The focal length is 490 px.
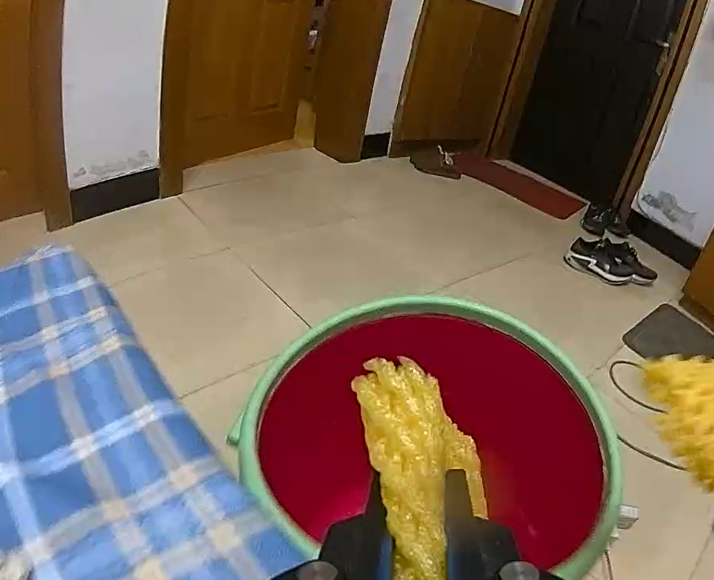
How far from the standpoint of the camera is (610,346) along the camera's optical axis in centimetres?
126.5

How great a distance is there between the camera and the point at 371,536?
8.4 cm

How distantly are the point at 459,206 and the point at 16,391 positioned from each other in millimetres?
1888

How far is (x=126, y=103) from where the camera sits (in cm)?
140.8

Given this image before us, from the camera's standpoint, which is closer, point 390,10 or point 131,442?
point 131,442

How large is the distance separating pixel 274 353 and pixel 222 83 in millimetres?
1361

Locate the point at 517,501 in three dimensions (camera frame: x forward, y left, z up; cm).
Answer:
(34.6, -12.7, -16.9)

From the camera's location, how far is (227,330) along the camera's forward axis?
1140 millimetres

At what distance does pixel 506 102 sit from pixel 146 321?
7.346ft

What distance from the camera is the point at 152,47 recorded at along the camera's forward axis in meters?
1.357

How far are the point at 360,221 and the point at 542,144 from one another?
1.456 meters

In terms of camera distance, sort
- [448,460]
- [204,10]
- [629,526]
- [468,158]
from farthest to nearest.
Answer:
[468,158], [204,10], [629,526], [448,460]

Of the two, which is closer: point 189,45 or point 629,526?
point 629,526

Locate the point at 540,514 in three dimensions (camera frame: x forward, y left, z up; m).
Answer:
(0.319, -0.137, -0.169)

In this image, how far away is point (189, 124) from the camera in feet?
6.120

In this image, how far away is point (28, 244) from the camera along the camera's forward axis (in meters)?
1.351

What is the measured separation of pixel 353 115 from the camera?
83.17 inches

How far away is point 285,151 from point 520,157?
138.1cm

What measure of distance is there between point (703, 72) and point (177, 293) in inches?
88.69

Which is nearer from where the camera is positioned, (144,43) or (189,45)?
(144,43)

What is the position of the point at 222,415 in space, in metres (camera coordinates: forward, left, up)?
(0.926, 0.275, -0.243)

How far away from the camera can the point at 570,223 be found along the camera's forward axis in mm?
2048

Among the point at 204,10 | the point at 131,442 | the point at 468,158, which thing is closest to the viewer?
the point at 131,442
